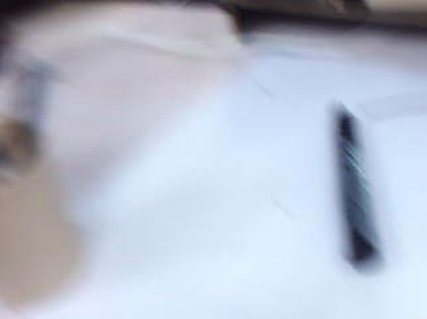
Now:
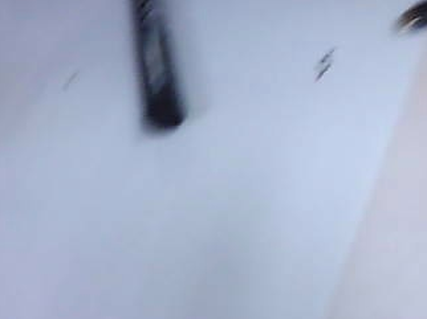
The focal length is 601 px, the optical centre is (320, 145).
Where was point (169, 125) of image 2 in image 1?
[365, 266]
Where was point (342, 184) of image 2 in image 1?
out of view
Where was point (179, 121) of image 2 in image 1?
[375, 264]
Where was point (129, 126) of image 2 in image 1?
[330, 260]
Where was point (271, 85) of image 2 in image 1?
out of view
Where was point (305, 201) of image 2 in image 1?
out of view
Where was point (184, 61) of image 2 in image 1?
[378, 209]
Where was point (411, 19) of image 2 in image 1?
out of view
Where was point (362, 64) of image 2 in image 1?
out of view
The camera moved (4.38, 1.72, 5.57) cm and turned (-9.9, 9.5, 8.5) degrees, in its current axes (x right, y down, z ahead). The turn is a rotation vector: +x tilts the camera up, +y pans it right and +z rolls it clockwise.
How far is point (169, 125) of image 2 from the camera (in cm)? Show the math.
In image 1: (365, 266)
Lens distortion: small
Without the rotation = (365, 266) rotated by (9.9, -9.5, -8.5) degrees = (275, 160)
Parallax in x = 275 - 169 = 106 px
Pixels from centre = 275 - 320 = -45 px
Depth = (focal length × move right - pixels from centre × move ahead) / parallax = (601 × 4.38 - (-45) × 5.57) / 106 = (2632.38 - (-250.65)) / 106 = 2883.03 / 106 = 27.2 cm
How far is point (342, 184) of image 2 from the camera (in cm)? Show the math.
In image 1: out of view, so can't triangulate
Estimated depth ≈ 23.9 cm
